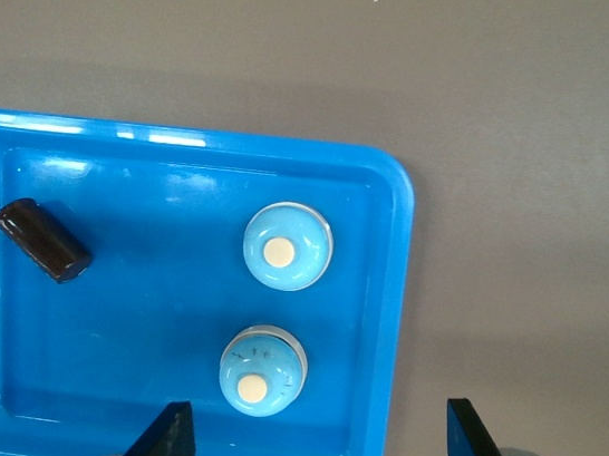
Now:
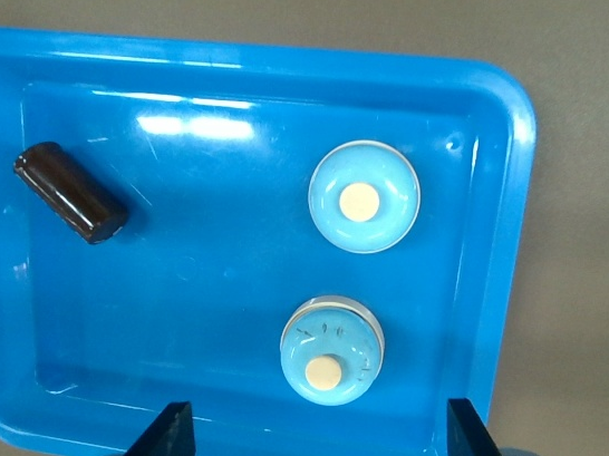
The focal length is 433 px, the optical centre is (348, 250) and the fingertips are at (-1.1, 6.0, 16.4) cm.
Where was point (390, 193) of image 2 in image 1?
[304, 244]
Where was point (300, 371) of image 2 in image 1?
[234, 388]
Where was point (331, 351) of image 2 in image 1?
[259, 370]
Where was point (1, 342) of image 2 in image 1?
out of view
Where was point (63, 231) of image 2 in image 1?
[33, 272]
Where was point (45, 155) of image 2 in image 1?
[22, 210]
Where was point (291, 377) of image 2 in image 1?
[227, 393]
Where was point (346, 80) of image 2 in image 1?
[270, 158]
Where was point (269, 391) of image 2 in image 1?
[209, 406]
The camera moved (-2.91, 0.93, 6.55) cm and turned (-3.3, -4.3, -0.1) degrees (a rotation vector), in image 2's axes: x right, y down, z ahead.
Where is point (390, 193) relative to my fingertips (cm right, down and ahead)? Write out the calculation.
Match in image 1: (304, 244)
Lens distortion: small
Without the rotation = (304, 244) rotated by (3.3, 4.3, 0.1) degrees = (337, 219)
Disparity in x = 337 - 390 = -53 px
Pixels from centre = 337 - 348 = -11 px
Depth = (focal length * move right - pixels from centre * move ahead) / disparity = (433 * (-2.91) - (-11) * 6.55) / (-53) = (-1260.03 - (-72.05)) / (-53) = -1187.98 / (-53) = 22.4 cm
Right of the camera = (x - centre x) * depth / focal length = (390 - 348) * 22.4 / 433 = 2.2 cm
Down from the camera = (y - centre y) * depth / focal length = (193 - 250) * 22.4 / 433 = -2.9 cm
From the fingertips = (right, down, depth) - fingertips = (2.2, -2.9, 22.4) - (-1.1, 6.0, 16.4) = (3.3, -8.9, 6.0) cm
Between the fingers? no
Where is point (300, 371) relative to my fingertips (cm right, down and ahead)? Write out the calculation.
Match in image 1: (234, 388)
Lens distortion: small
Without the rotation = (234, 388) rotated by (3.3, 4.3, 0.1) degrees = (269, 359)
Disparity in x = 269 - 300 = -31 px
Pixels from centre = 269 - 348 = -79 px
Depth = (focal length * move right - pixels from centre * move ahead) / disparity = (433 * (-2.91) - (-79) * 6.55) / (-31) = (-1260.03 - (-517.45)) / (-31) = -742.58 / (-31) = 24.0 cm
Right of the camera = (x - centre x) * depth / focal length = (300 - 348) * 24.0 / 433 = -2.7 cm
Down from the camera = (y - centre y) * depth / focal length = (371 - 250) * 24.0 / 433 = 6.7 cm
From the fingertips = (right, down, depth) - fingertips = (-2.7, 6.7, 24.0) - (-1.1, 6.0, 16.4) = (-1.6, 0.7, 7.6) cm
Between the fingers? no
